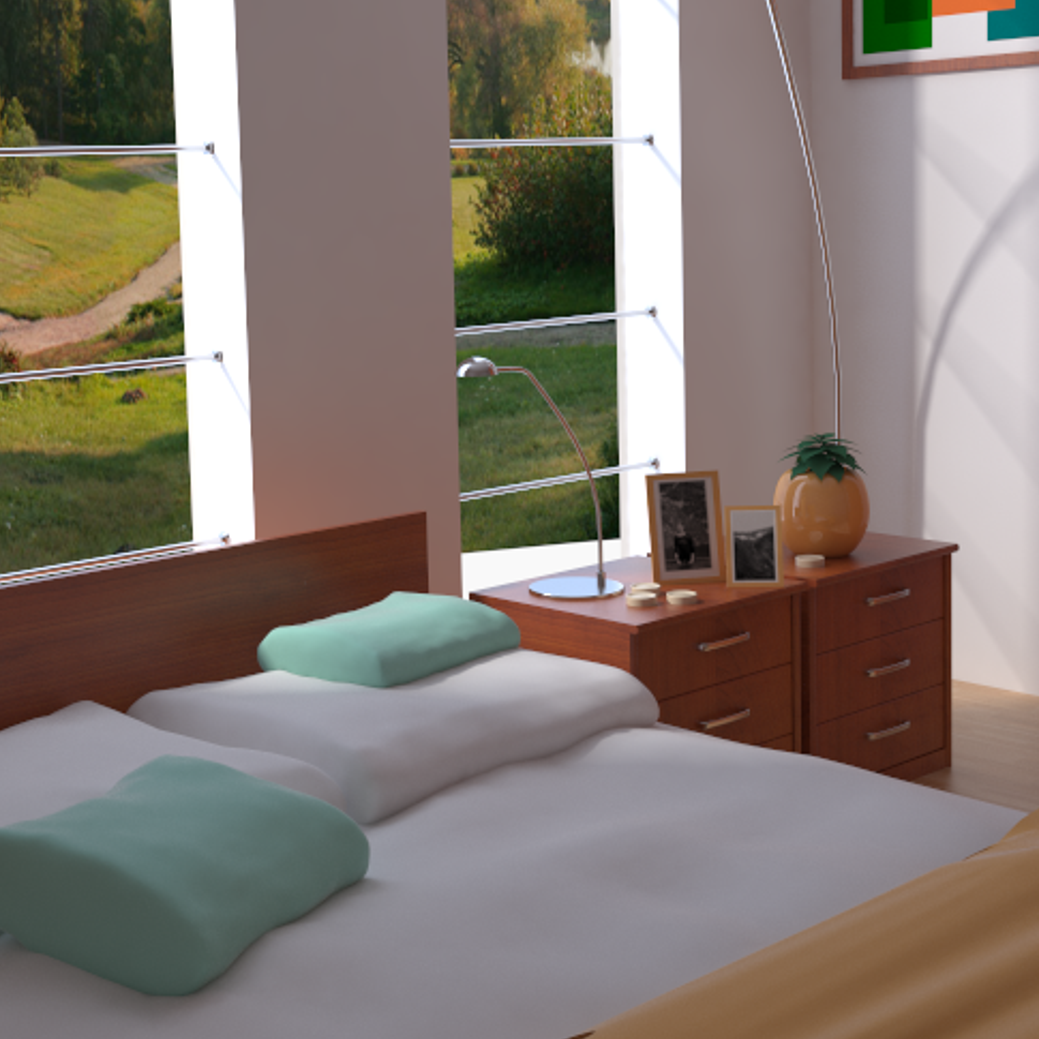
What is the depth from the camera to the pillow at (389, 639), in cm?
296.7
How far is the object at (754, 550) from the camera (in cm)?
323.8
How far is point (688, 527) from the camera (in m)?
3.269
